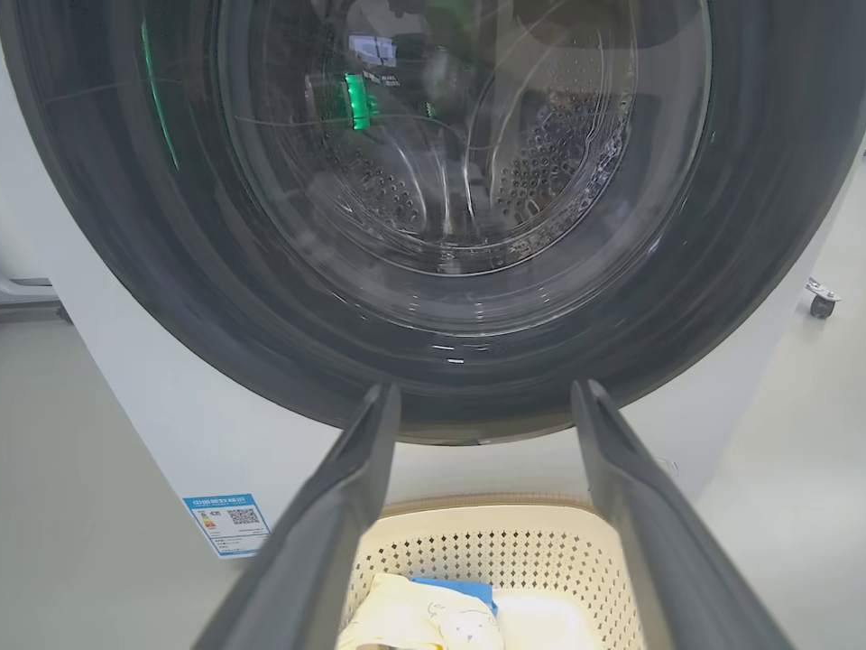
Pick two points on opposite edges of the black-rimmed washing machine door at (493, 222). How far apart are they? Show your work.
Real span ≈ 47.6 cm
Edge pixels: (77, 222), (819, 222)
Apparent span = 819 - 77 = 742 px
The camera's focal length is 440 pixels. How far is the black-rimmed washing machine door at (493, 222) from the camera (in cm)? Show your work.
Depth = focal length × real span / apparent span = 440 × 47.6 / 742 = 28.2 cm
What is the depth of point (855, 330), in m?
1.009
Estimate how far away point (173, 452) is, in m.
0.399
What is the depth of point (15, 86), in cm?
21.2
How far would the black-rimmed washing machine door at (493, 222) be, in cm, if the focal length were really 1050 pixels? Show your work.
Depth = focal length × real span / apparent span = 1050 × 47.6 / 742 = 67.4 cm
